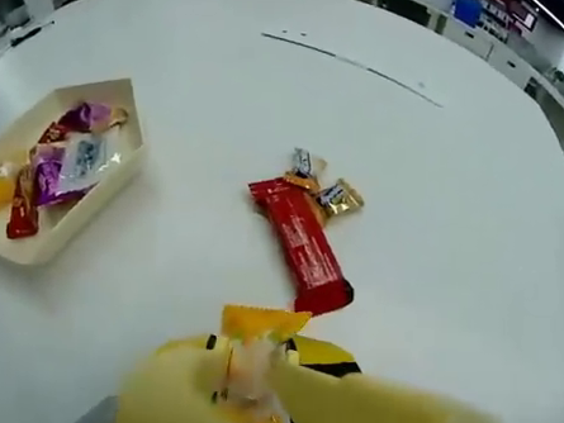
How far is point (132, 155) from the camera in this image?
15.1cm

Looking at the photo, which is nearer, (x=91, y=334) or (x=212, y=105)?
(x=91, y=334)

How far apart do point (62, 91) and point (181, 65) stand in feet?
0.50

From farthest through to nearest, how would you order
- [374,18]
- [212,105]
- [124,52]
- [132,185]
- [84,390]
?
[374,18] > [124,52] > [212,105] > [132,185] > [84,390]

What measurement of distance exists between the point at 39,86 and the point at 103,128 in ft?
0.91

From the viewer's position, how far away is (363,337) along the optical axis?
142 millimetres

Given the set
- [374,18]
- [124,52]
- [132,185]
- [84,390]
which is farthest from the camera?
[374,18]

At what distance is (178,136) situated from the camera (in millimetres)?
213

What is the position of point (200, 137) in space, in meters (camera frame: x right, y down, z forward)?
(-0.068, -0.064, 0.214)

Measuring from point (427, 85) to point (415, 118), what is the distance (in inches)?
5.03

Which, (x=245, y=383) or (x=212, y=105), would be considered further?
(x=212, y=105)

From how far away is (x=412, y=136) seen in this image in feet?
0.83

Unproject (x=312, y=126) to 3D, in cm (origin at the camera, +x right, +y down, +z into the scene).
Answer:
(2.9, -7.8, 23.7)

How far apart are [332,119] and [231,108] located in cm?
9.8

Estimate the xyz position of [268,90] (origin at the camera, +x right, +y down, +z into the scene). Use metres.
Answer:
(-0.012, -0.128, 0.263)

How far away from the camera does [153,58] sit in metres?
0.30

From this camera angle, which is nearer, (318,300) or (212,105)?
(318,300)

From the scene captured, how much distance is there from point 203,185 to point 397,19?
80.8cm

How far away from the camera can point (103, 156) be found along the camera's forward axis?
0.17m

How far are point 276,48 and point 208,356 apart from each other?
37.9cm

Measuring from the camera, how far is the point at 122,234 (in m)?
0.16

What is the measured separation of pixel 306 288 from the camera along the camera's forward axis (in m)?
0.14

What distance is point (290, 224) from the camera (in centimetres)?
16.3
